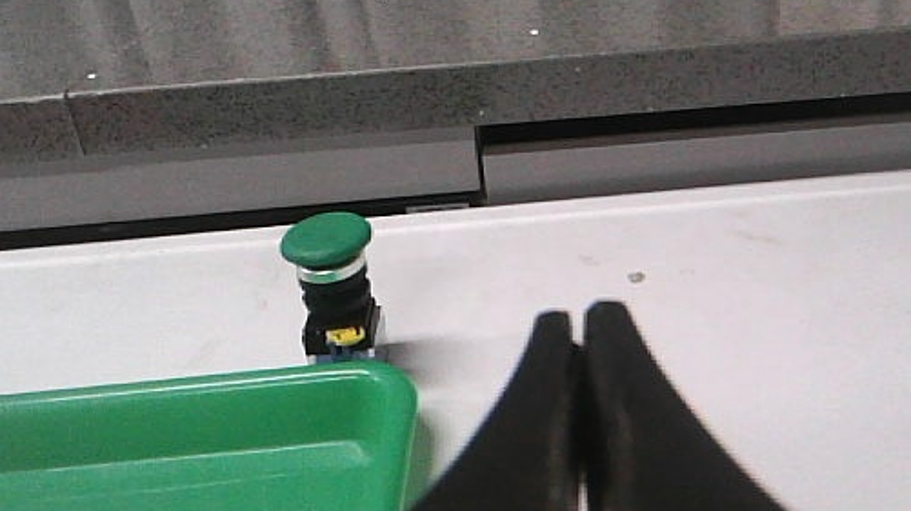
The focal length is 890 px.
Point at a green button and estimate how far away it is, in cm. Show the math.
Pixel: (326, 240)
Endpoints: (282, 240), (370, 240)
Size in pixels = 370 - 282 = 88 px
Real size ≈ 3.7 cm
Depth = focal length · real size / size in pixels = 890 · 3.7 / 88 = 37.4 cm
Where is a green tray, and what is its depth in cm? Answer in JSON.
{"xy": [248, 479], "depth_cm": 36.6}
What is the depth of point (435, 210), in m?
0.569
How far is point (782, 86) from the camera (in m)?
0.531
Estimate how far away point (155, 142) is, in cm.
52.3
